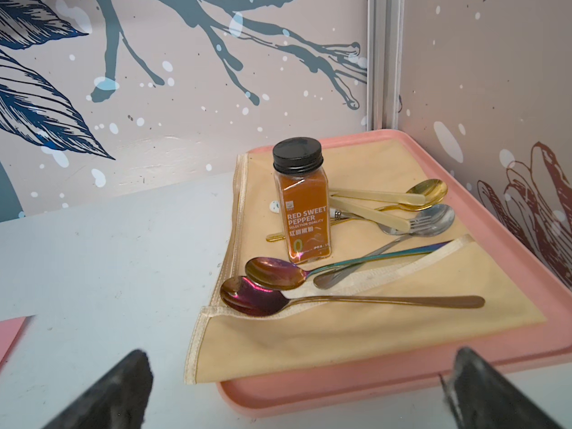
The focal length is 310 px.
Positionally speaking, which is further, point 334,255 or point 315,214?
point 334,255

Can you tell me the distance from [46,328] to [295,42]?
45.1 cm

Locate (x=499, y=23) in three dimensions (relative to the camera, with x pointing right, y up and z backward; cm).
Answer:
(20.8, 17.3, -27.6)

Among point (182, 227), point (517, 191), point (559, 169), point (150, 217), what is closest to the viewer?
point (559, 169)

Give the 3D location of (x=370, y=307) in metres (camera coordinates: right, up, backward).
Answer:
(0.070, -0.070, -0.254)

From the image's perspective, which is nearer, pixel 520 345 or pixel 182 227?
pixel 520 345

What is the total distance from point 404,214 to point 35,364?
35.4 centimetres

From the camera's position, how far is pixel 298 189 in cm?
25.3

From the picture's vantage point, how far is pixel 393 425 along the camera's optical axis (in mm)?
194

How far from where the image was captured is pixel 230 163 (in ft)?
1.715

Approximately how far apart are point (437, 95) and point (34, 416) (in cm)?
49.2

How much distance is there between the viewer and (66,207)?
45.3 centimetres

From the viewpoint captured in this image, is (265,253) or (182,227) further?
(182,227)

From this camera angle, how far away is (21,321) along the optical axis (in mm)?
298

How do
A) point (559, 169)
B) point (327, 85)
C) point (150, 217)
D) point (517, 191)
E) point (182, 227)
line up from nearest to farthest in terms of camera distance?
point (559, 169), point (517, 191), point (182, 227), point (150, 217), point (327, 85)

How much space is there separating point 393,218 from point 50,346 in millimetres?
320

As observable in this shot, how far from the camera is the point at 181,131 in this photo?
0.484 meters

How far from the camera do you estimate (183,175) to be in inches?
20.18

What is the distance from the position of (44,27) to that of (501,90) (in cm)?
54.9

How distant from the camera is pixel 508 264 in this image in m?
0.258

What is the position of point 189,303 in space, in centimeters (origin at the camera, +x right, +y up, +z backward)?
(-8.7, -7.4, -28.9)

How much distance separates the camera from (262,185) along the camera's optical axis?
0.412 metres

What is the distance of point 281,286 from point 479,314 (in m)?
0.158
